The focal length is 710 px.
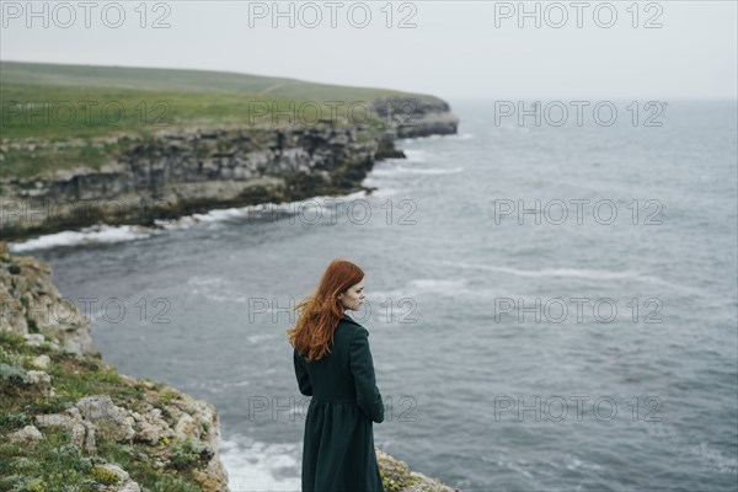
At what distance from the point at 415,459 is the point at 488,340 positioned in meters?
15.1

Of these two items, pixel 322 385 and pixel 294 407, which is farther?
pixel 294 407

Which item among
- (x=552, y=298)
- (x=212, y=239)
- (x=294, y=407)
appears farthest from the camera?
(x=212, y=239)

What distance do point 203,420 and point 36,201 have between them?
62298mm

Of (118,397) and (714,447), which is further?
(714,447)

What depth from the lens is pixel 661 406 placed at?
33469 millimetres

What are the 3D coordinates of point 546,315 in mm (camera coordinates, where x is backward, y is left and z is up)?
(-46750, -11701, -4575)

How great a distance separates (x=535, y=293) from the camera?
169 ft

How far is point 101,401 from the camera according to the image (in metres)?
13.0

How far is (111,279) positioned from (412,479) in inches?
1839

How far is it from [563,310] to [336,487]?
139 feet

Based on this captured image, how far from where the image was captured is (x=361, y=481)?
24.7ft

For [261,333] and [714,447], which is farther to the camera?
[261,333]

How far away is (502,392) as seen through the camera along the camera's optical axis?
35.1 meters

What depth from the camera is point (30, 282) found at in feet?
83.5

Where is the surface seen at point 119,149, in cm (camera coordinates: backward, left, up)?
(-7938, 2784, 1079)

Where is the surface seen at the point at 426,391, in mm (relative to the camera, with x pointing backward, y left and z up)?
(-35000, -2819, -7184)

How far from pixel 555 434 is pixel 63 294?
3470cm

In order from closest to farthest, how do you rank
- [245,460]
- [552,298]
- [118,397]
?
[118,397] → [245,460] → [552,298]

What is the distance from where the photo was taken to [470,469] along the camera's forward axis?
1101 inches

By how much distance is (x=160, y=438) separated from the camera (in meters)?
13.0

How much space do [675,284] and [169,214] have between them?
4937 cm

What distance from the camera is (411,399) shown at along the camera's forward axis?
1340 inches
